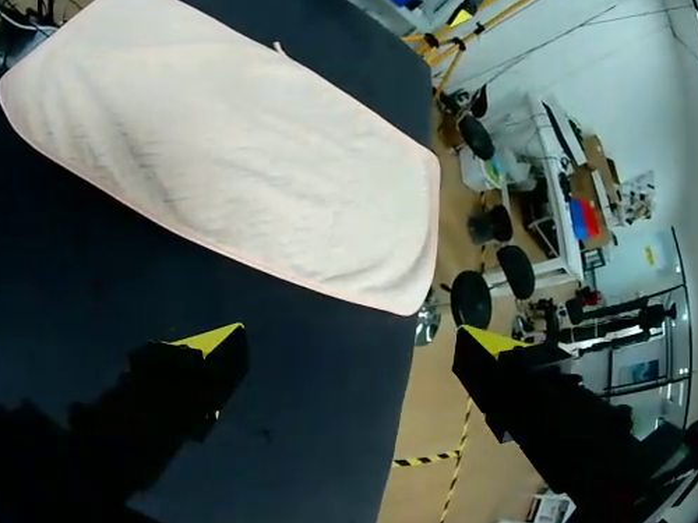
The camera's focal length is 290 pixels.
The depth gap between pixel (353, 352) and the farther pixel (380, 3) is 944 mm.
Relative to the camera, pixel (197, 247) sits at a depth of 283 mm.
distance from pixel (521, 124) to pixel (293, 283) is roughly 2368 mm
